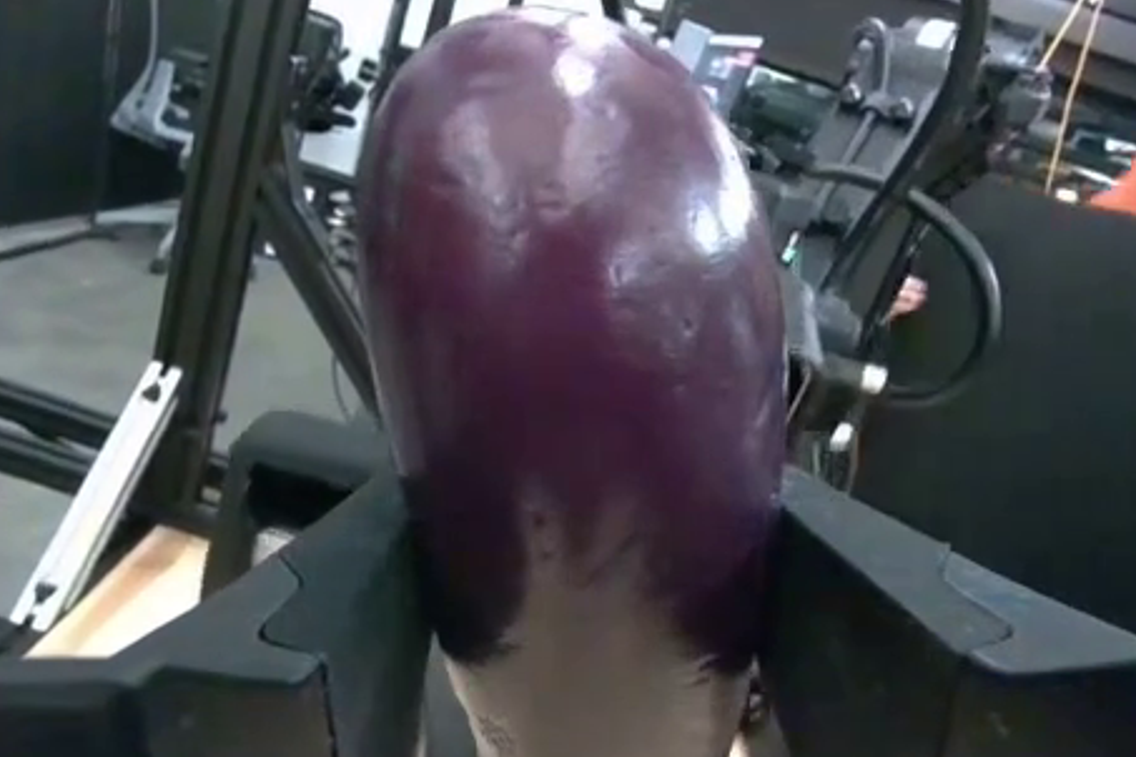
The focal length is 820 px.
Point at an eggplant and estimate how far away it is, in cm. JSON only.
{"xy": [570, 281], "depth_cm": 6.6}
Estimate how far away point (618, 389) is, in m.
0.068
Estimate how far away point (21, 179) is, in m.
3.145
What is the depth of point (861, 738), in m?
0.073
